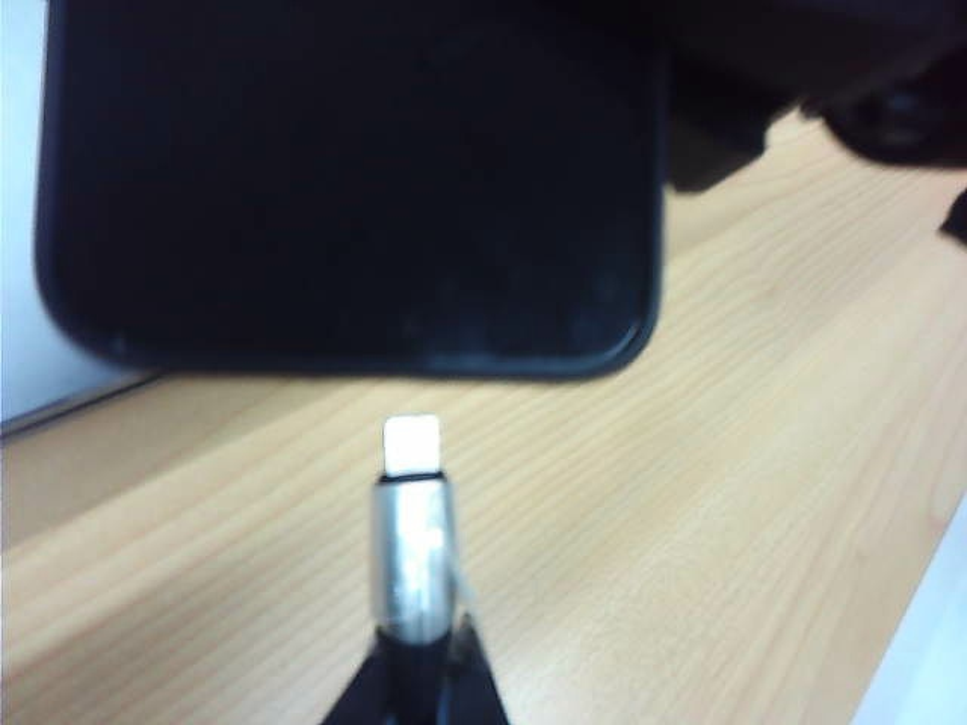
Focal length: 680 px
**Question:** How should I move — left/right, up/down — so the gripper aims at the phone located at (349, 182)?
**Answer:** left 0.9 cm / up 5.7 cm

**Question:** How far is it, along the gripper's heading, from the fingertips to the phone located at (349, 182)?
**Answer:** 2.2 cm

